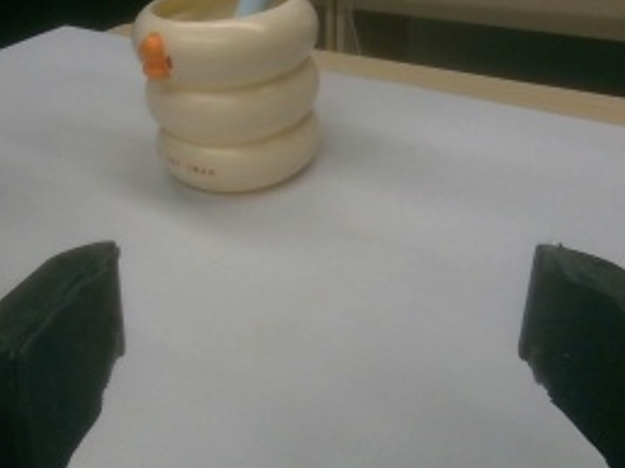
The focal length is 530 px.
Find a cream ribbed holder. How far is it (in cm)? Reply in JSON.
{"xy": [228, 69], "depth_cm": 26.4}
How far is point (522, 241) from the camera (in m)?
0.267
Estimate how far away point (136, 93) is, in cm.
44.6
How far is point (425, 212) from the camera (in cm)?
29.2
